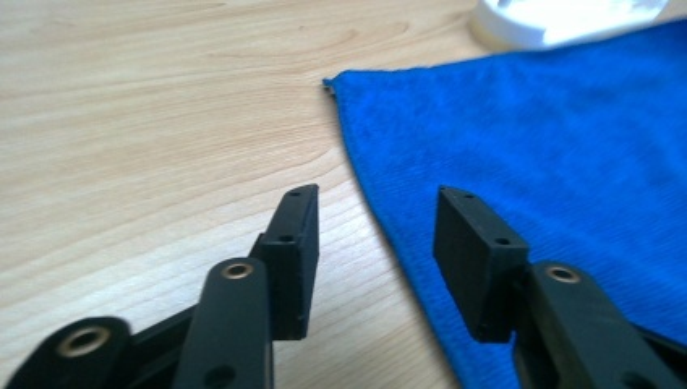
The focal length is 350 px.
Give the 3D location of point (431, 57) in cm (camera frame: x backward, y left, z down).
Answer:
(-24.4, -6.1, -9.6)

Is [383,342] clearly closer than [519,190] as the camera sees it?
Yes

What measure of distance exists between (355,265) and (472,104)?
5.08 inches

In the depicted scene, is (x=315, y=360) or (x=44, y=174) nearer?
(x=315, y=360)

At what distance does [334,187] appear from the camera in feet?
0.580

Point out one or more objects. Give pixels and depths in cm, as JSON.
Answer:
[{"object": "cloth", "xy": [550, 153], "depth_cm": 20.3}]

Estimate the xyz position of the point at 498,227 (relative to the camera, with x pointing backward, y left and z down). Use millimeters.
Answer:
(-79, -35, 7)

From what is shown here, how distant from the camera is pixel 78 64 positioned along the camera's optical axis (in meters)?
0.198

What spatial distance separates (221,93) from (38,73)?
0.097m

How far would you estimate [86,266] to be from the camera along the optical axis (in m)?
0.139

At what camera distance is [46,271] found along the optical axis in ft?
0.444

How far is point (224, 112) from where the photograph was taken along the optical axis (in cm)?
19.3

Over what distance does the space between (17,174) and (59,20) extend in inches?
4.65

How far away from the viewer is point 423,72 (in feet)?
0.734

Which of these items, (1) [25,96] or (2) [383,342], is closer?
(2) [383,342]

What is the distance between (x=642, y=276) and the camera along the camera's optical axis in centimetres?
16.4

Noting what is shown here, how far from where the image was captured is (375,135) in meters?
0.195

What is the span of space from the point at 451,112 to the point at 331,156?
0.081 metres
